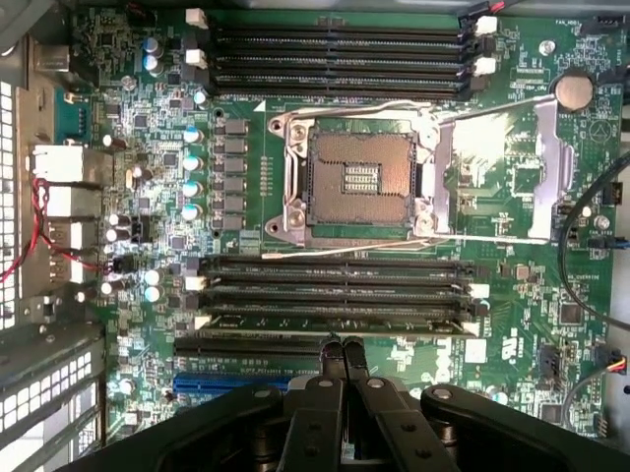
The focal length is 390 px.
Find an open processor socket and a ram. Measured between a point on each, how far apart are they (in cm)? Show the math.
Open processor socket: at (360, 177), depth ≈ 21.3 cm
Ram: at (336, 321), depth ≈ 21.6 cm
Offset in the image plane ≈ 8.1 cm
Depth offset = 21.6 - 21.3 = 0.3 cm
Distance = sqrt(offset in the image plane^2 + depth offset^2) = sqrt(8.1^2 + 0.3^2) = 8.1 cm
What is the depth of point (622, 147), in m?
0.212
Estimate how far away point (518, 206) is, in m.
0.214
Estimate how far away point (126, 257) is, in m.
0.211
